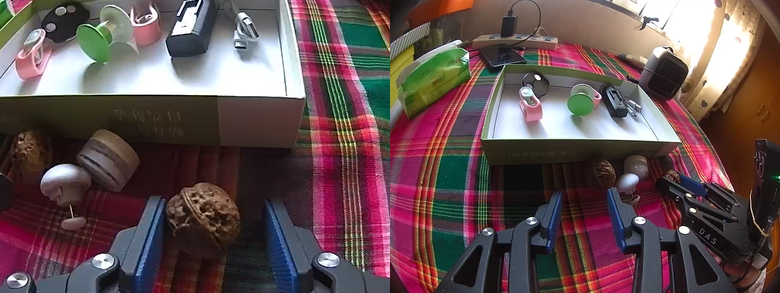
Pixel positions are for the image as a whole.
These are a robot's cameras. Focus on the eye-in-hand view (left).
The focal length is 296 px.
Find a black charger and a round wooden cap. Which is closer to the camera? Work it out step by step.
Black charger: pixel (193, 29), depth ≈ 18.7 cm
Round wooden cap: pixel (108, 159), depth ≈ 12.5 cm
Depths: 12.5 < 18.7
Closer to the camera: round wooden cap
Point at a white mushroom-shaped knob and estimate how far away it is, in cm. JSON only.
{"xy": [64, 183], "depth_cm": 12.0}
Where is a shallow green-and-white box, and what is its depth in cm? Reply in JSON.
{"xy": [253, 119], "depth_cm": 13.1}
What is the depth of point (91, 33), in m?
0.186
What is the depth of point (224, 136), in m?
0.143
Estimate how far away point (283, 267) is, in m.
0.084
